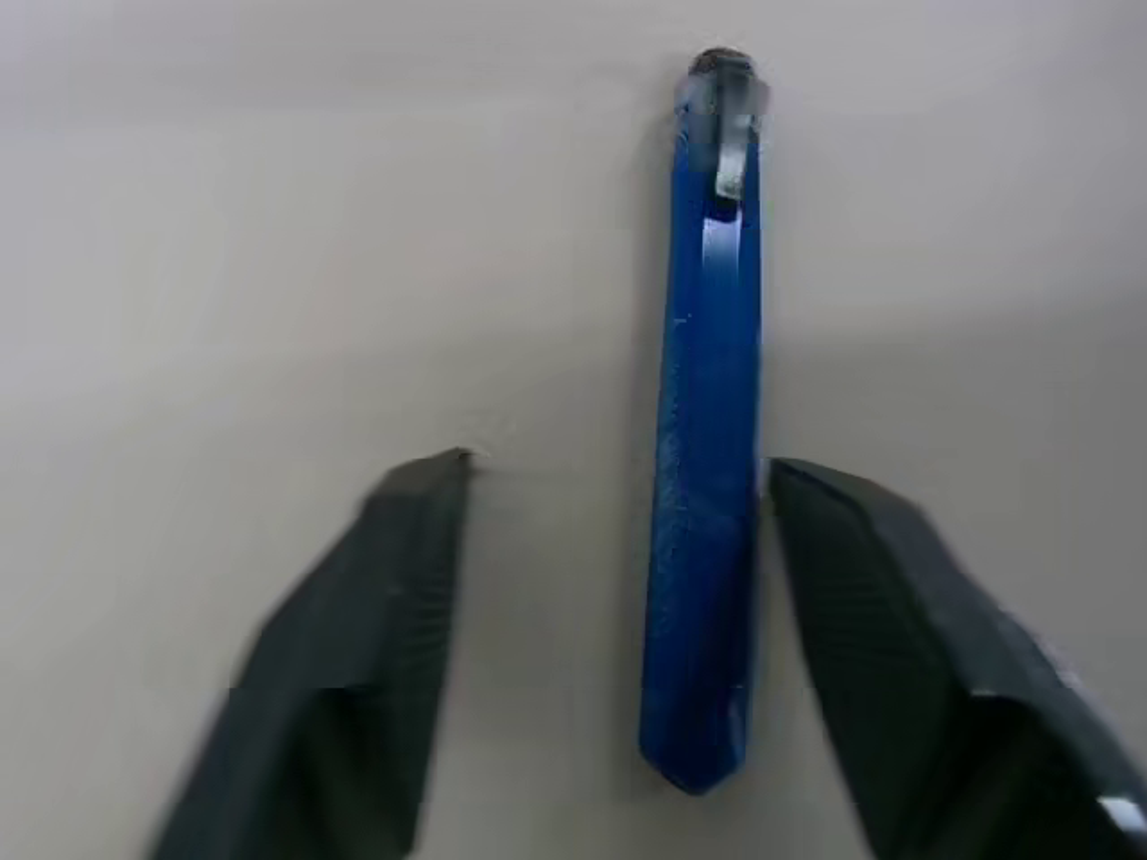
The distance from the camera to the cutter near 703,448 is 9.5 cm.
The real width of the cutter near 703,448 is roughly 1.4 cm.
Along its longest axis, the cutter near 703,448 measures 10.7 cm.
